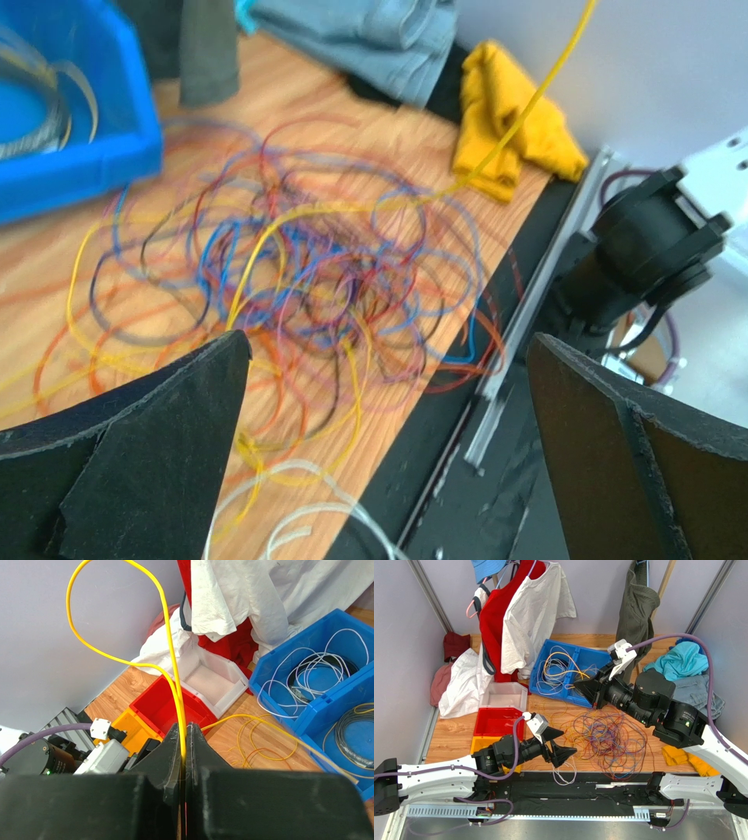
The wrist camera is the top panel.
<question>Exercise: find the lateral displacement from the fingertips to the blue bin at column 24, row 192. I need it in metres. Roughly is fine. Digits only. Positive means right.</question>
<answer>-0.22</answer>
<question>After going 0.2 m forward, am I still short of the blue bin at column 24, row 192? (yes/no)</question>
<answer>No.</answer>
